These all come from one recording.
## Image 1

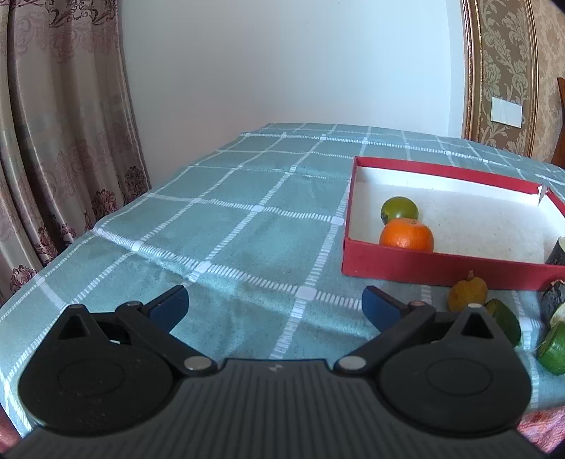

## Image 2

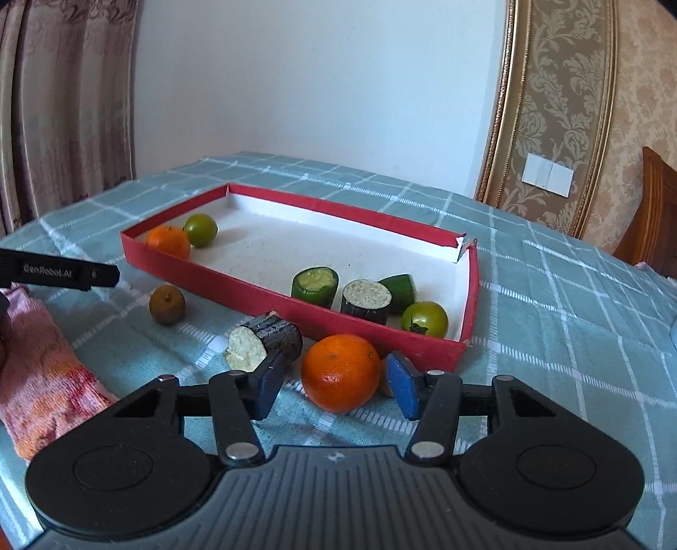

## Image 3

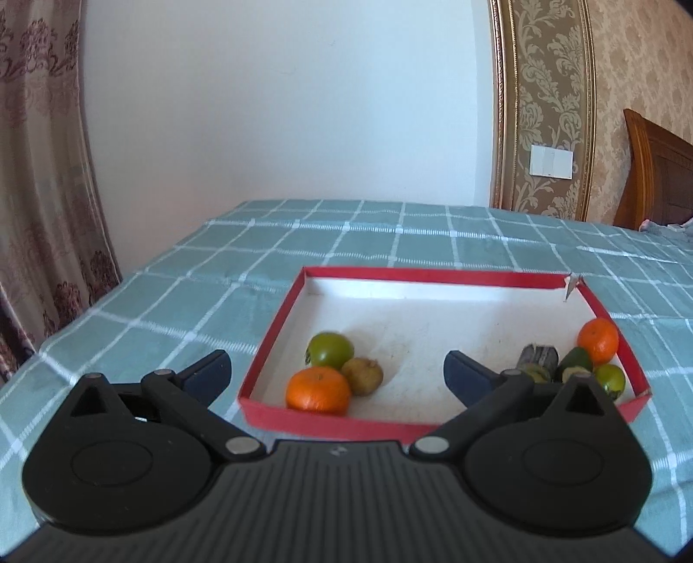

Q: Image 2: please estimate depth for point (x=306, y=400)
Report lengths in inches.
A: 7.0 in
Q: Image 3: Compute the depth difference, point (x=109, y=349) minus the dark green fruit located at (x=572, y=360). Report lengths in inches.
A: 2.9 in
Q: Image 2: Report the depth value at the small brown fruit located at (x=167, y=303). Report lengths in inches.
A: 8.1 in
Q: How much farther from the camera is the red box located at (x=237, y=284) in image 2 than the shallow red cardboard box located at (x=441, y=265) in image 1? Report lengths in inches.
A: 2.2 in
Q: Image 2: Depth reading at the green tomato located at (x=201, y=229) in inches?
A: 11.7 in
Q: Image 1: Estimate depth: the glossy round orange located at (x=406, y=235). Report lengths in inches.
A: 6.8 in
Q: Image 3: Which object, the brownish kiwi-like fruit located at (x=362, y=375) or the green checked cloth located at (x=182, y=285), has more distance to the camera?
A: The green checked cloth
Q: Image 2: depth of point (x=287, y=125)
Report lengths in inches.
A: 34.8 in
